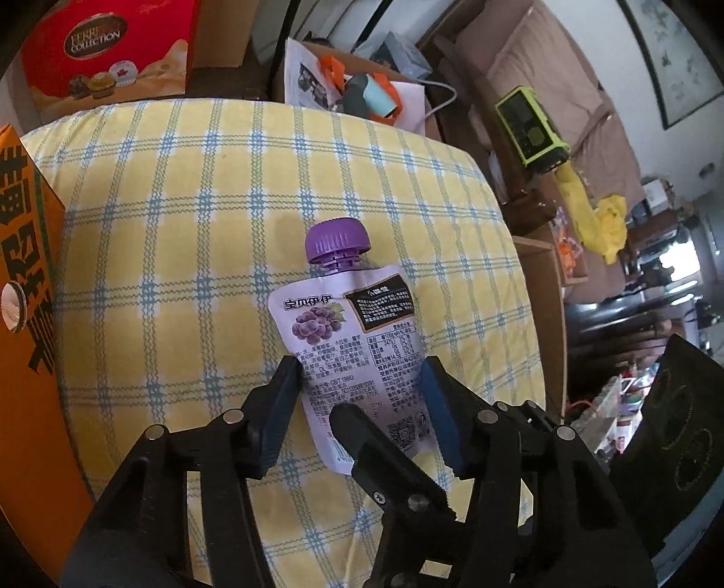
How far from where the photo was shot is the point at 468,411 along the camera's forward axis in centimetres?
8.2

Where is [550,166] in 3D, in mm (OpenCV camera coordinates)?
(322, -212, 355)

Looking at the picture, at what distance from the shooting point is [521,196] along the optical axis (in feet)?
1.215

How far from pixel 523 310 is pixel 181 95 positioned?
57.1cm

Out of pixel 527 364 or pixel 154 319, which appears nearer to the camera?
pixel 154 319

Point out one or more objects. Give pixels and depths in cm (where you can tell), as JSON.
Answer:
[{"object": "open orange box", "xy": [27, 316]}, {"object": "purple cap", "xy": [337, 239], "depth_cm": 12.4}, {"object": "white juice pouch", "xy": [348, 343], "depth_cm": 11.9}, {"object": "table", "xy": [407, 190], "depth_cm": 19.4}]

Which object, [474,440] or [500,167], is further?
[500,167]

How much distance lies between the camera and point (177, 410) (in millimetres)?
97

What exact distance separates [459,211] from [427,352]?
122mm

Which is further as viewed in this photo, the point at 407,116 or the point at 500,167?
the point at 407,116

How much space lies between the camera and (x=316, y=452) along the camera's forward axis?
0.391 feet

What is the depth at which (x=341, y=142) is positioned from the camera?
17.9cm

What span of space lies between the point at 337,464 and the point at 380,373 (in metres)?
0.046

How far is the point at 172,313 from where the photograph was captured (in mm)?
108

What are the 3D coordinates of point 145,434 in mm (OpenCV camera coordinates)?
(-67, 45, 60)

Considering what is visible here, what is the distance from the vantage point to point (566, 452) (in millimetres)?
54

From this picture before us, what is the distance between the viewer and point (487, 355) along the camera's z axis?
0.186 m

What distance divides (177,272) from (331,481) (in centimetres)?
12.8
